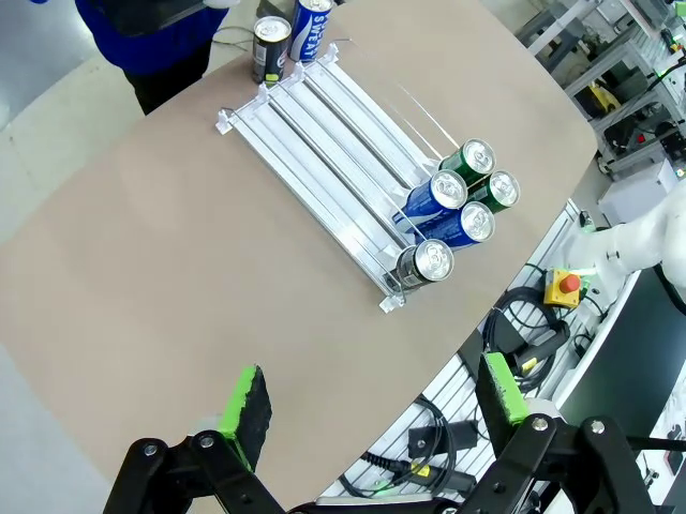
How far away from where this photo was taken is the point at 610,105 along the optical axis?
1813mm

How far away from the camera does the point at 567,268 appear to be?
82.6cm

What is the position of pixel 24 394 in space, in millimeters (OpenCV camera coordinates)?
(-1216, 512, 1062)

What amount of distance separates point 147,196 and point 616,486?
577mm

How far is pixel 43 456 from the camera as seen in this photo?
1027 mm

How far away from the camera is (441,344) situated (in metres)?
0.579

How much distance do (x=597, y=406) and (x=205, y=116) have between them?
3.266 feet

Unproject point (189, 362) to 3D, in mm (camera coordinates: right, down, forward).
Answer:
(-206, 137, 484)

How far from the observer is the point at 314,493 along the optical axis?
49.2cm

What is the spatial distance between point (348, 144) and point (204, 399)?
1.421 feet

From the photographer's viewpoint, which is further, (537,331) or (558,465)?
(537,331)

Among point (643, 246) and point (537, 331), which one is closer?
point (643, 246)

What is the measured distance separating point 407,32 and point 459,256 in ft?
1.498

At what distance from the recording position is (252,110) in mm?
557

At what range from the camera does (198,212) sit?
520mm

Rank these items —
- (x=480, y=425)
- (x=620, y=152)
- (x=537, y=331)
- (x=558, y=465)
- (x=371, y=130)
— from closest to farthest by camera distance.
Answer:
(x=558, y=465)
(x=371, y=130)
(x=480, y=425)
(x=537, y=331)
(x=620, y=152)

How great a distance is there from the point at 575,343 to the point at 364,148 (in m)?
0.681

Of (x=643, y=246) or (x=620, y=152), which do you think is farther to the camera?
(x=620, y=152)

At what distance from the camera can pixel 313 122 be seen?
58.1 centimetres

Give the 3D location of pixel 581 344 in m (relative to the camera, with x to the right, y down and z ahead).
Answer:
(0.586, 0.205, 0.815)

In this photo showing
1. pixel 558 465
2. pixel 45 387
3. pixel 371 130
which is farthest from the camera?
pixel 371 130

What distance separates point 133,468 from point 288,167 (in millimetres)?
512

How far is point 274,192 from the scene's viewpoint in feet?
1.813
